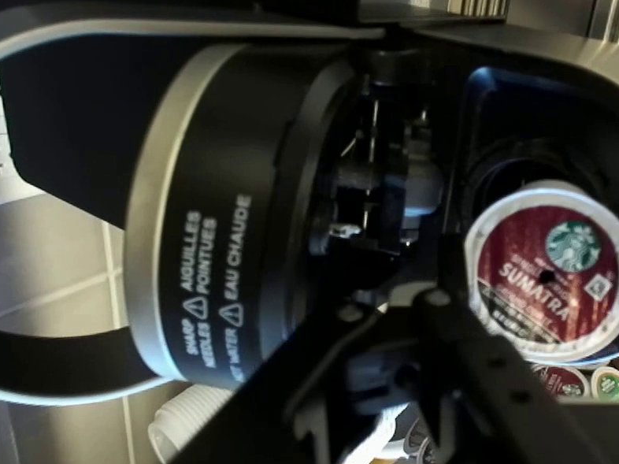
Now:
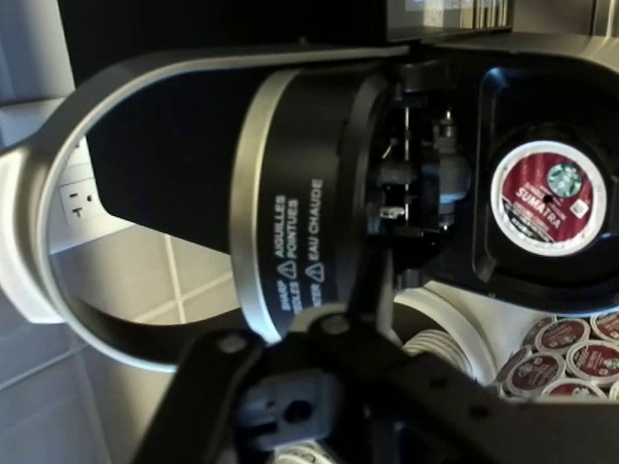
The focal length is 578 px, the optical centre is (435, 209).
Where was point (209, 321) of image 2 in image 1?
[111, 335]
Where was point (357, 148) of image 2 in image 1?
[302, 155]
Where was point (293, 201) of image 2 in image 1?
[210, 220]
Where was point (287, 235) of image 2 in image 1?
[199, 264]
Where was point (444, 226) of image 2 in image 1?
[406, 242]
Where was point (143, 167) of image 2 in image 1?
[61, 133]
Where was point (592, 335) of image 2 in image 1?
hidden
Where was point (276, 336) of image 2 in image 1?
[180, 378]
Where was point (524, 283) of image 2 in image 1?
hidden
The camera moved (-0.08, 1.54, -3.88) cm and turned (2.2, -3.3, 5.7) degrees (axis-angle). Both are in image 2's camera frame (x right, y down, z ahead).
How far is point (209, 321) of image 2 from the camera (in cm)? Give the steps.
In image 1: (111, 335)
Lens distortion: small
With the camera's turn undone = (111, 335) rotated by (-2.2, 3.3, -5.7) degrees = (165, 384)
Shift in y = 384 - 321 = 63 px
Pixels from centre = 384 - 209 = 175 px
Depth = (focal length * move down - pixels from centre * move ahead) / shift = (578 * 1.54 - 175 * (-3.88)) / 63 = (890.12 - (-679)) / 63 = 1569.12 / 63 = 24.9 cm
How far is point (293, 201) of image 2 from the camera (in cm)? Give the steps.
In image 1: (210, 220)
Lens distortion: small
With the camera's turn undone = (210, 220) rotated by (-2.2, 3.3, -5.7) degrees = (250, 262)
Shift in y = 262 - 201 = 61 px
Pixels from centre = 262 - 209 = 53 px
Depth = (focal length * move down - pixels from centre * move ahead) / shift = (578 * 1.54 - 53 * (-3.88)) / 61 = (890.12 - (-205.64)) / 61 = 1095.76 / 61 = 18.0 cm
